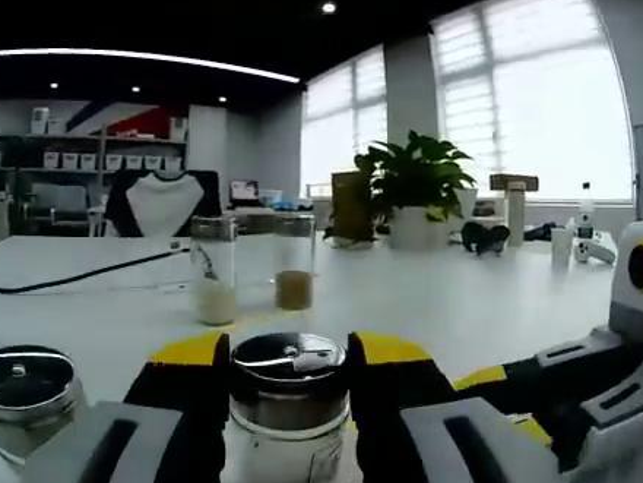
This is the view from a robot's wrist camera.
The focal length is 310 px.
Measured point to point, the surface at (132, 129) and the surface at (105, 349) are 17 ft apart.
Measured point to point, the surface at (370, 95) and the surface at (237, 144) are 9 ft apart.
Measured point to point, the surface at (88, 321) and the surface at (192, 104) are 17 ft apart.
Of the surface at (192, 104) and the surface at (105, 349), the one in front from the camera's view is the surface at (105, 349).
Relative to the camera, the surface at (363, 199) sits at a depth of 3 ft.
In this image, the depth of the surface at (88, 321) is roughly 1 ft.
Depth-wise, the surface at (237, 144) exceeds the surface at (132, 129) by 3 ft.
